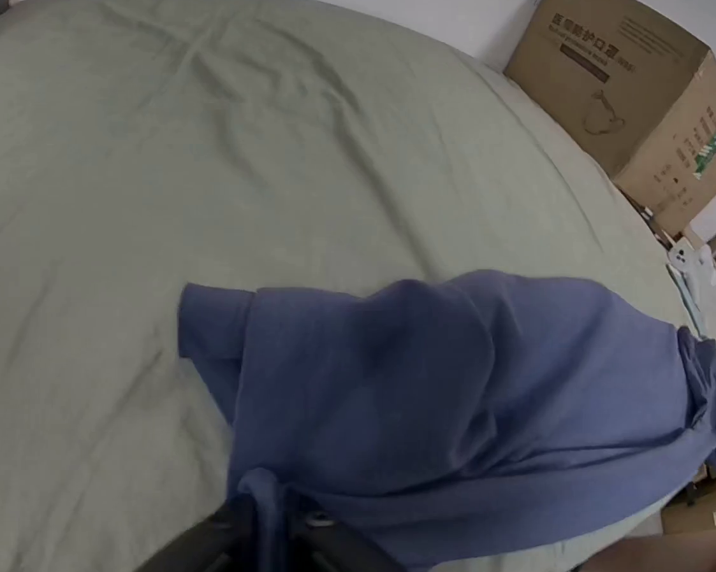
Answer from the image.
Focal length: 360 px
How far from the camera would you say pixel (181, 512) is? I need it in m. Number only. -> 0.090
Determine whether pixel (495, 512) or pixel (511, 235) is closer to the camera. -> pixel (495, 512)
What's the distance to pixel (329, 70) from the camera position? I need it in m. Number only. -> 0.376
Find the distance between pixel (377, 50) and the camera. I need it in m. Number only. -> 0.541
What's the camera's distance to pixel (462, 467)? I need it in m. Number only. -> 0.150
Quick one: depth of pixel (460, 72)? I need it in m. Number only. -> 0.695
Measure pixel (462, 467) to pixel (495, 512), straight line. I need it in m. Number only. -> 0.029
